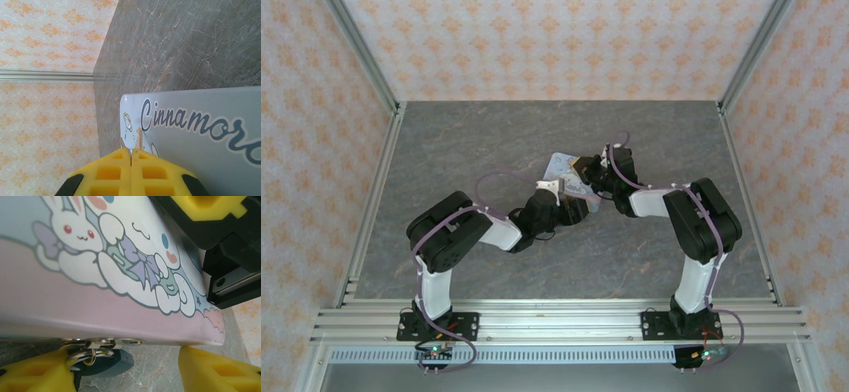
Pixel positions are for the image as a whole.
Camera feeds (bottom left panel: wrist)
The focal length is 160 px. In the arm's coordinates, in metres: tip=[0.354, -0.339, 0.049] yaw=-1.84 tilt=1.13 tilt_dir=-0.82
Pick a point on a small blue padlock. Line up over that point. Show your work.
Small blue padlock: pixel (107, 361)
Going straight down, the gripper lands at: (130, 353)
Gap right in the picture ≈ -0.015 m
Gap up in the picture ≈ -0.004 m
Picture right, in the arm's axes = (cos(yaw), sin(yaw)) = (cos(-1.84), sin(-1.84)) = (-0.266, -0.964)
Picture up, in the arm's axes = (-sin(yaw), cos(yaw)) = (0.964, -0.266)
Move = gap right × picture right + gap up × picture up = -0.015 × (-0.266, -0.964) + (-0.004) × (0.964, -0.266) = (0.000, 0.016) m
Target = tip + move = (0.354, -0.339) + (0.000, 0.016) = (0.354, -0.323) m
Length of the move = √(0.000² + 0.016²) = 0.016 m
Lined up before moving (within 0.02 m)? 0.016 < 0.02, so yes
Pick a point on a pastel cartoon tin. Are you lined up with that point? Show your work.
Pastel cartoon tin: pixel (81, 298)
Going straight down, the gripper lands at: (130, 353)
Gap right in the picture ≈ -0.057 m
Gap up in the picture ≈ 0.007 m
Picture right, in the arm's axes = (cos(yaw), sin(yaw)) = (cos(-1.84), sin(-1.84)) = (-0.266, -0.964)
Picture up, in the arm's axes = (-sin(yaw), cos(yaw)) = (0.964, -0.266)
Move = gap right × picture right + gap up × picture up = -0.057 × (-0.266, -0.964) + 0.007 × (0.964, -0.266) = (0.022, 0.053) m
Target = tip + move = (0.354, -0.339) + (0.022, 0.053) = (0.376, -0.286) m
Length of the move = √(0.022² + 0.053²) = 0.057 m
Lined up (within 0.02 m)? 0.057 ≥ 0.02, so no
